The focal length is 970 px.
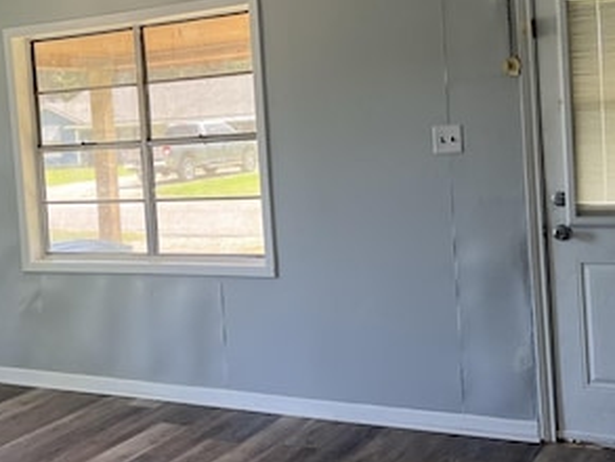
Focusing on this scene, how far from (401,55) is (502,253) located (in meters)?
0.96

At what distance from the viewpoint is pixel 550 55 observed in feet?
13.3

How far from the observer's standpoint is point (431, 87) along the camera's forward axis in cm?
428

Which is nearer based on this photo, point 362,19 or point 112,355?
point 362,19

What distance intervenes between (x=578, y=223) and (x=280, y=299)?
142cm

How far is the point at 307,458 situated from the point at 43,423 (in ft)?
4.73

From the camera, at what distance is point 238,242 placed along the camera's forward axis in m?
4.90

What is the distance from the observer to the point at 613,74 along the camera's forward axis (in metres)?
3.97

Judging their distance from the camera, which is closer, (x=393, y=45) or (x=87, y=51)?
(x=393, y=45)

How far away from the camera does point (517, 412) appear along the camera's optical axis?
432 cm

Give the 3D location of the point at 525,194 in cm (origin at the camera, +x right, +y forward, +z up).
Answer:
(90, 417, 16)

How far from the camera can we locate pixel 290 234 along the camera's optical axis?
466cm

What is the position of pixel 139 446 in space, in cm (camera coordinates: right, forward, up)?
(-77, 440, -98)

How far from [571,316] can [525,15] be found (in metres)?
1.25

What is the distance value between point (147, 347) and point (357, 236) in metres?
1.37

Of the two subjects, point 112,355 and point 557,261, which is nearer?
point 557,261

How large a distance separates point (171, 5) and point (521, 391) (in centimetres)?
245

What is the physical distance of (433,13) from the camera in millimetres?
4239

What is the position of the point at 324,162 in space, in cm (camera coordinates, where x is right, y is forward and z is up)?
(7, 454, 32)

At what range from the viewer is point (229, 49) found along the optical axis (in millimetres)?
4767

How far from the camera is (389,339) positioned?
452cm
